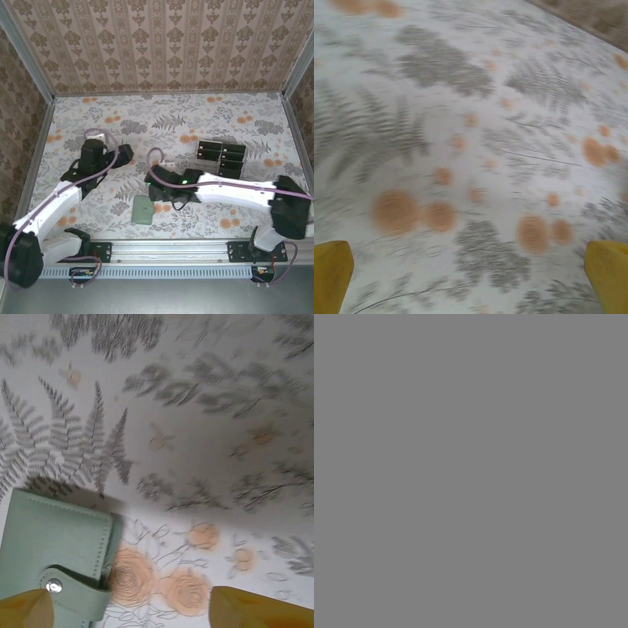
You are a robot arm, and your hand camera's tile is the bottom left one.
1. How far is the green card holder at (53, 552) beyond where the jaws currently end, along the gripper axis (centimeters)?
8.1
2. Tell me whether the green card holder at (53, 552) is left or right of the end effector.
left
